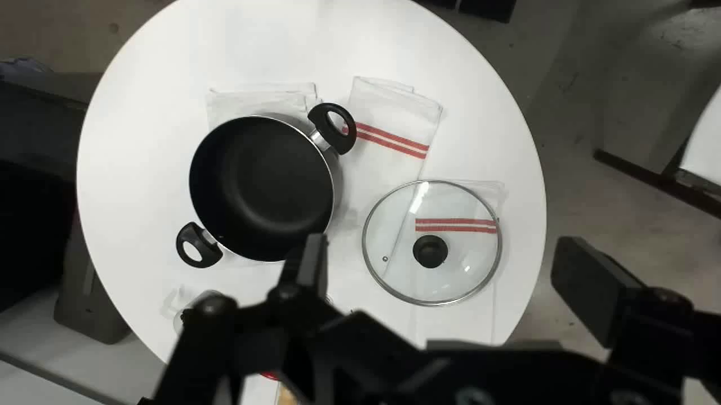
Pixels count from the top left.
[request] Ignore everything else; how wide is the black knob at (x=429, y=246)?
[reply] approx. 6 centimetres
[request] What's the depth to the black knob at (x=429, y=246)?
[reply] approx. 70 centimetres
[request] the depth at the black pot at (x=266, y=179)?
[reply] approx. 76 centimetres
